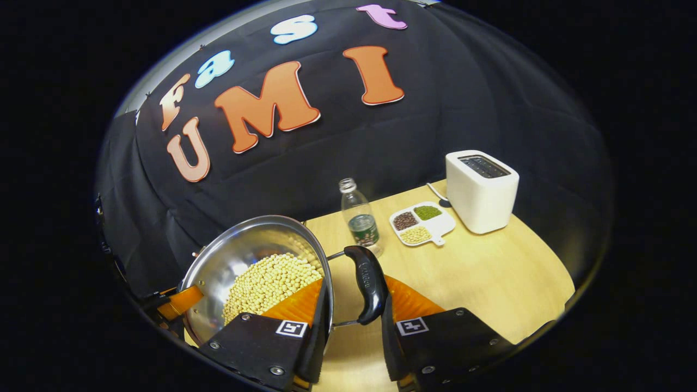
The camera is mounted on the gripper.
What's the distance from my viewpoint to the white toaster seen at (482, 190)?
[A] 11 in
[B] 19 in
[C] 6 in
A

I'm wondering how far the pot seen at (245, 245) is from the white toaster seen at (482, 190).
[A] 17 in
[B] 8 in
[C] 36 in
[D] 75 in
A

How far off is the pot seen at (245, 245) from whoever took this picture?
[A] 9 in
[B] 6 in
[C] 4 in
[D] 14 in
A

